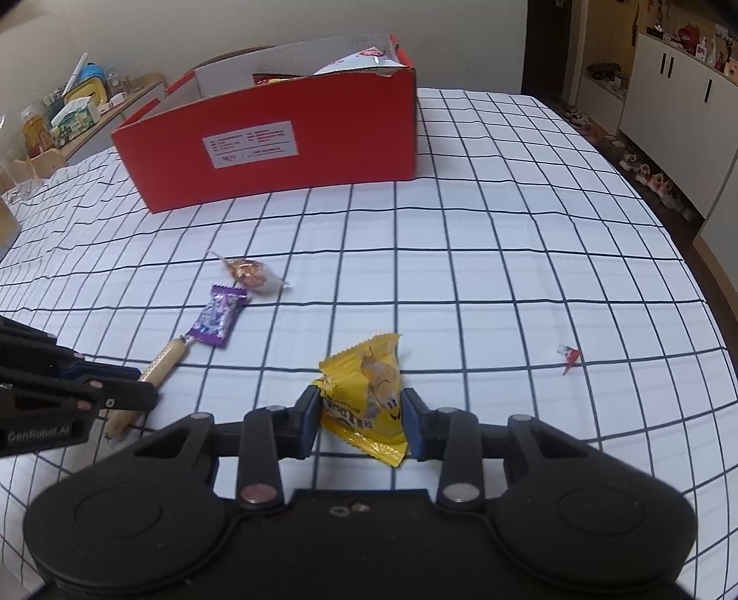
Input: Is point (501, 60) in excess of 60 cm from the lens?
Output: yes
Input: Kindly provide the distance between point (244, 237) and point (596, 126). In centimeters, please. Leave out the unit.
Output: 270.3
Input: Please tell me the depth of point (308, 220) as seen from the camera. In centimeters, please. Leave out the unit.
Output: 26.6
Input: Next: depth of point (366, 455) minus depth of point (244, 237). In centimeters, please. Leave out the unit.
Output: -10.6
